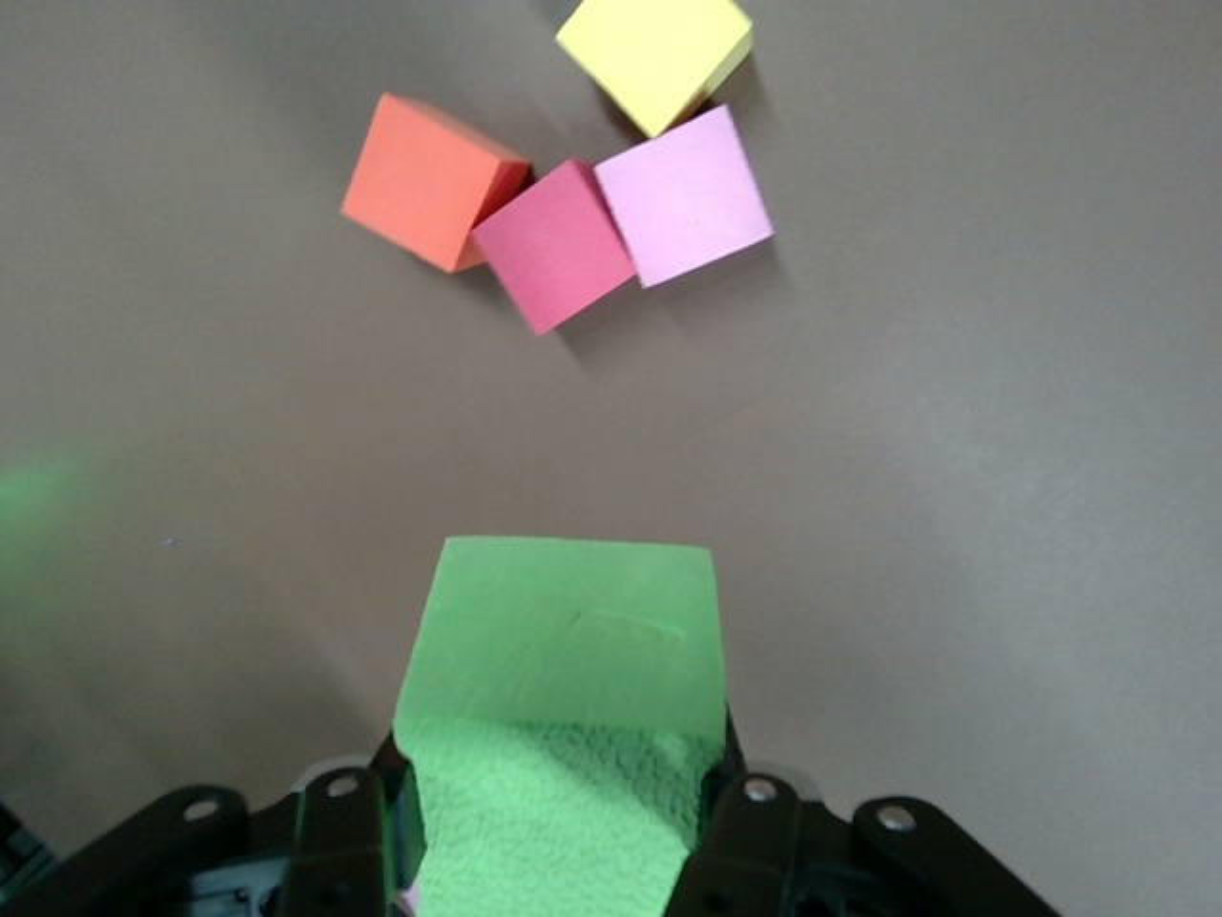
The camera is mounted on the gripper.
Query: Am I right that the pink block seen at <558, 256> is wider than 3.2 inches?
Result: no
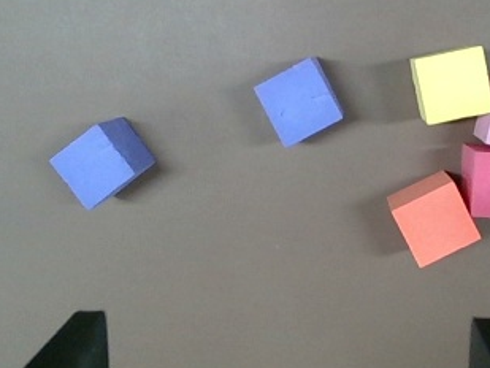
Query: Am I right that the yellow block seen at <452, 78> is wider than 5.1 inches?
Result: no
